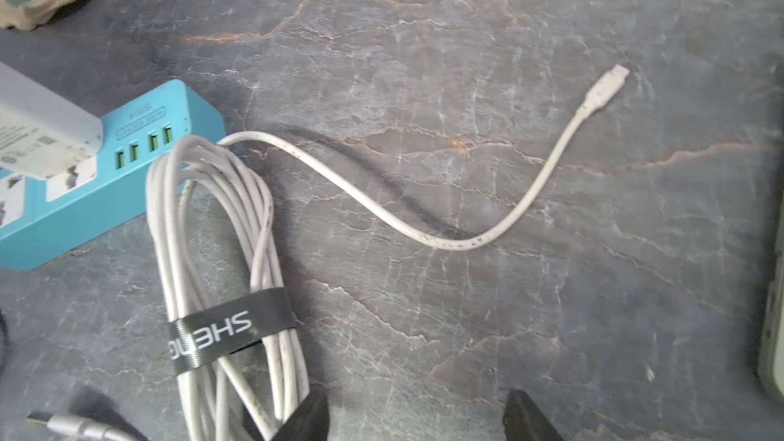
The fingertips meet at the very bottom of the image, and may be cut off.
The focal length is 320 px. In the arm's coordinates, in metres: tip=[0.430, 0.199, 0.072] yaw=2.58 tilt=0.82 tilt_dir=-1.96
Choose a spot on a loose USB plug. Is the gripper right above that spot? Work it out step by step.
Loose USB plug: at (53, 421)
Spot straight below the gripper: (434, 394)
Offset right in the image ≈ -0.210 m
Offset up in the image ≈ -0.019 m
Image right, in the arm's axes = (cos(yaw), sin(yaw)) = (cos(2.58), sin(2.58)) = (-0.846, 0.533)
Image up, in the arm's axes = (-sin(yaw), cos(yaw)) = (-0.533, -0.846)
Move = offset right × image right + offset up × image up = -0.210 × (-0.846, 0.533) + (-0.019) × (-0.533, -0.846) = (0.188, -0.096) m
Goal = tip + move = (0.430, 0.199) + (0.188, -0.096) = (0.618, 0.103) m
Distance to move = √(0.188² + (-0.096)²) = 0.211 m
Lined up (within 0.02 m)? 0.211 ≥ 0.02, so no
